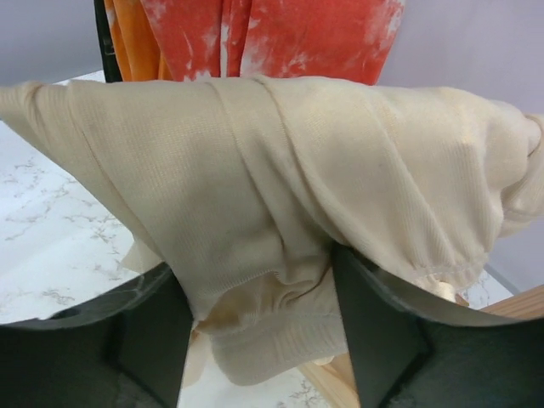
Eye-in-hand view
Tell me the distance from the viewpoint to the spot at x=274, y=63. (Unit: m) 0.28m from the camera.
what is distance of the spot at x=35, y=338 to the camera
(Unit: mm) That's 46mm.
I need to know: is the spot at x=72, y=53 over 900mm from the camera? no
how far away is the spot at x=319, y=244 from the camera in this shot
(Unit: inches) Looks like 5in.
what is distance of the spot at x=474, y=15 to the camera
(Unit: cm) It's 46cm away.
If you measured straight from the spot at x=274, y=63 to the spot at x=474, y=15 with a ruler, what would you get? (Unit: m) That's roughly 0.36m.
